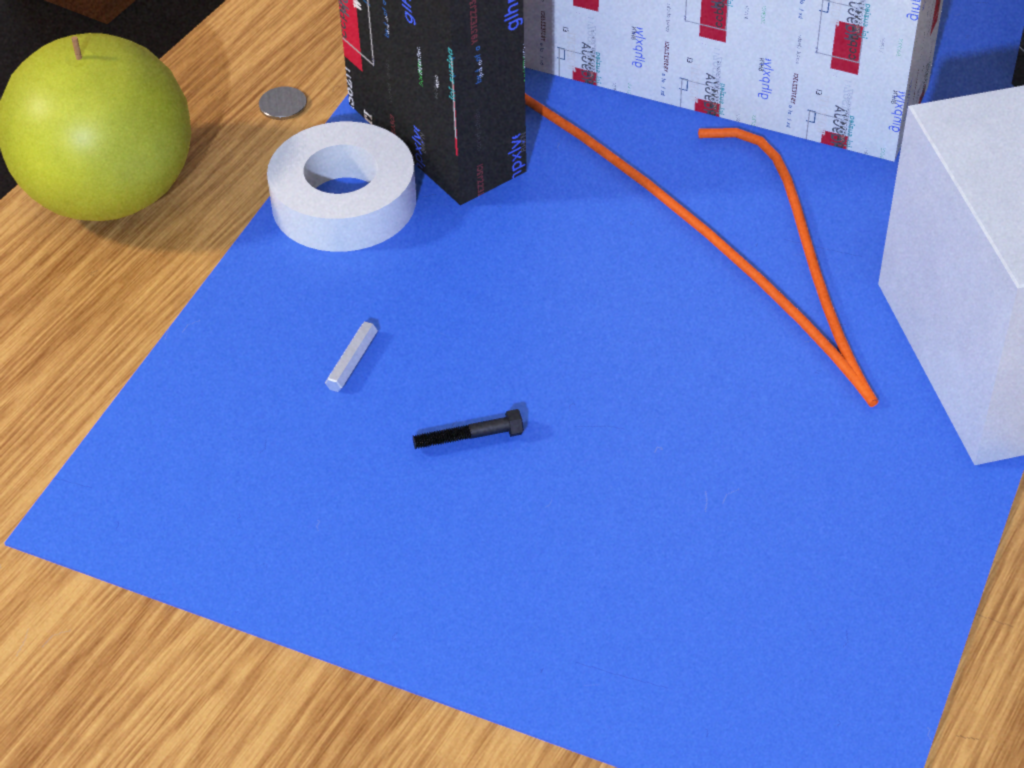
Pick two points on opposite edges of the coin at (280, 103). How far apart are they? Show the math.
True span ~ 2.2 cm
Opposite edges: (259, 103), (306, 103)
Span in pixels = 306 - 259 = 47 px
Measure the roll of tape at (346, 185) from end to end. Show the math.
True span ~ 6.2 cm
Opposite edges: (270, 193), (414, 179)
Span in pixels = sqrt((414 - 270)**2 + (193 - 179)**2) = 145 px
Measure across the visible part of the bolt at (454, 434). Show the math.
True span ~ 4.3 cm
Opposite edges: (413, 443), (522, 421)
Span in pixels = sqrt((522 - 413)**2 + (443 - 421)**2) = 111 px
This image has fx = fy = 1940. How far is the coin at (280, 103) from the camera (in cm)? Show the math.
Distance = focal length * true span / span in pixels = 1940 * 2.2 / 47 = 90.8 cm
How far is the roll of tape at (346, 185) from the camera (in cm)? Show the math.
Distance = focal length * true span / span in pixels = 1940 * 6.2 / 145 = 83.0 cm
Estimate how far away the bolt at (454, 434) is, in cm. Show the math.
Distance = focal length * true span / span in pixels = 1940 * 4.3 / 111 = 75.2 cm
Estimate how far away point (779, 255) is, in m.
0.819
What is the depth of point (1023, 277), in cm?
67.1
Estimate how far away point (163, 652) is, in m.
0.690
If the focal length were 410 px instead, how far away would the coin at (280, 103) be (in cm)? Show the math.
Distance = focal length * true span / span in pixels = 410 * 2.2 / 47 = 19.2 cm
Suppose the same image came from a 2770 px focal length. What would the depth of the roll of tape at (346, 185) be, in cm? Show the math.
Distance = focal length * true span / span in pixels = 2770 * 6.2 / 145 = 118.4 cm
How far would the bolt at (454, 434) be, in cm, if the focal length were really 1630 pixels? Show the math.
Distance = focal length * true span / span in pixels = 1630 * 4.3 / 111 = 63.1 cm
